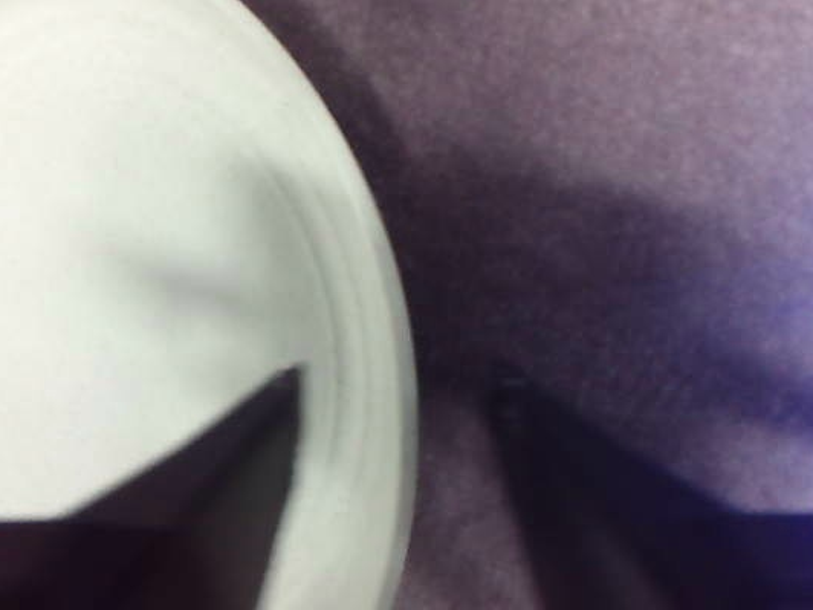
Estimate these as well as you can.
Before approaching the plate at pixel x=98, y=213, how far must I move horizontally and vertically to be lined up in centimeters? Roughly is fine. Digits only. Use signs: + is right and down. -> (-7, -2)
Give the along-axis distance from the fingertip plane to the plate at pixel x=98, y=213. Give it in centimeters. Roughly is fine. Digits only. -> 5
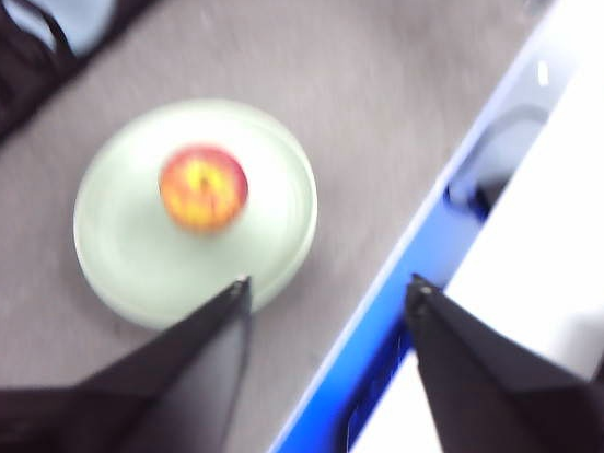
Give the along-axis distance from the fingertip plane to the plate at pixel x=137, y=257. Give it in centimeters. Roughly is fine. Digits only. -> 26
